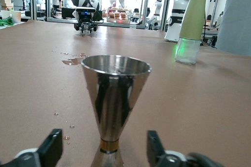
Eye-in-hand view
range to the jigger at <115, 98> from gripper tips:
7.0 cm.
